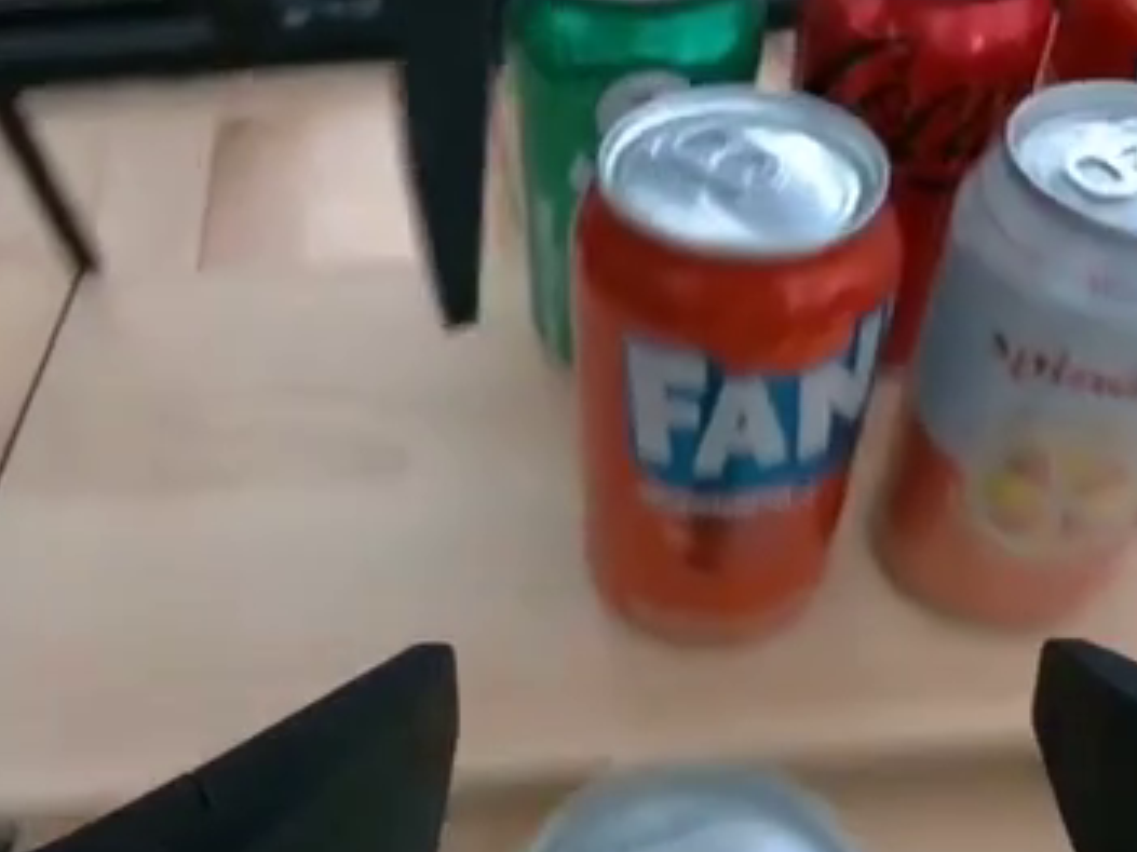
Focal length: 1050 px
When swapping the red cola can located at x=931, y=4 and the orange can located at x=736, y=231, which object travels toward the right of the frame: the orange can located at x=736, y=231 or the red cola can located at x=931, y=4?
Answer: the orange can
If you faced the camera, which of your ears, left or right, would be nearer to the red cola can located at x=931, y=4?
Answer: left
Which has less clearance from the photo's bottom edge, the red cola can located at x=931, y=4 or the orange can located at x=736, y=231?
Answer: the orange can
